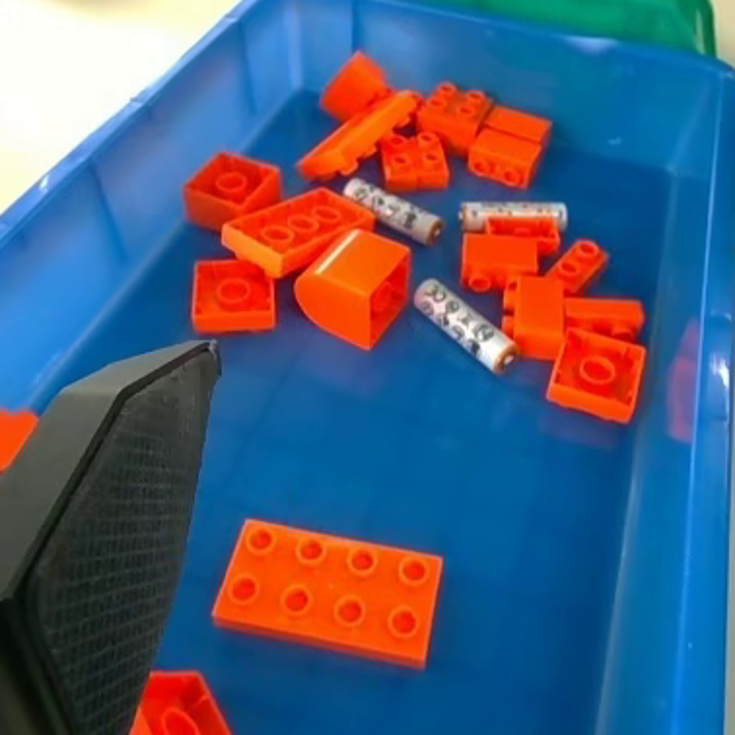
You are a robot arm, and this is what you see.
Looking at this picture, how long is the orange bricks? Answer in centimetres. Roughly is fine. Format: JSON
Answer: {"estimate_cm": 6}
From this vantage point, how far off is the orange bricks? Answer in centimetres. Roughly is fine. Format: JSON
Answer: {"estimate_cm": 21}
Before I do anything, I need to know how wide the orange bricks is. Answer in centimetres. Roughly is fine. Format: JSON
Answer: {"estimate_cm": 3}
